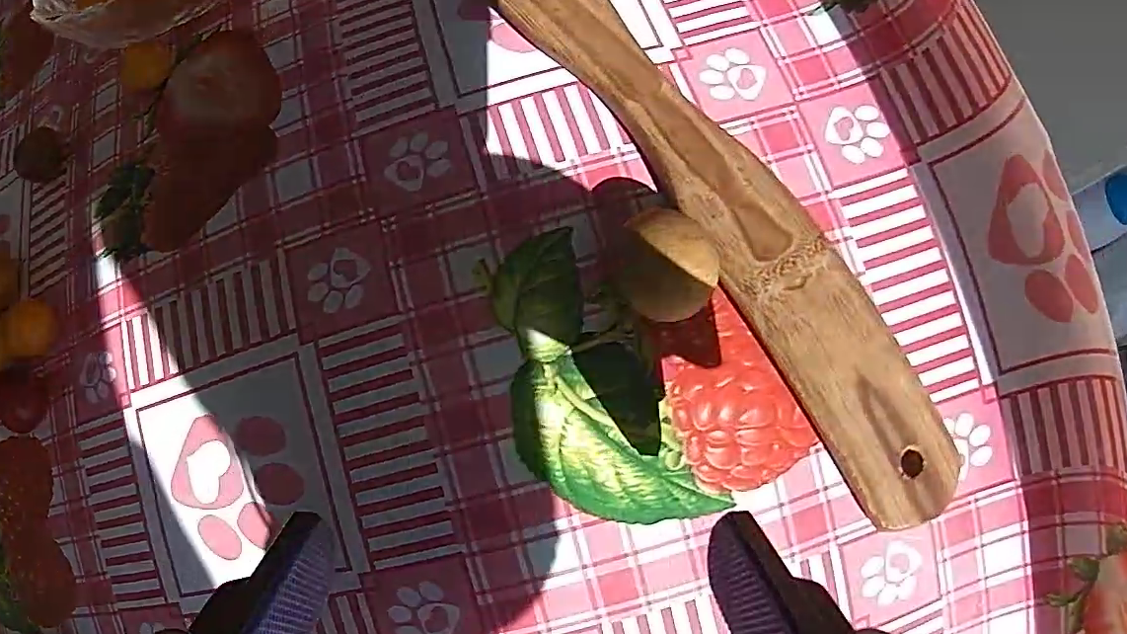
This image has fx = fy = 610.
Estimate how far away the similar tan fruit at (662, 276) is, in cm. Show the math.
True span ≈ 2.6 cm
Edges: (645, 317), (687, 218)
Apparent span = √((687 − 645)² + (317 − 218)²) = 108 px
Depth = focal length × true span / apparent span = 610 × 2.6 / 108 = 14.7 cm
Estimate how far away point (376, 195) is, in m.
0.167
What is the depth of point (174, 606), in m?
0.161
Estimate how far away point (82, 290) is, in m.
0.177
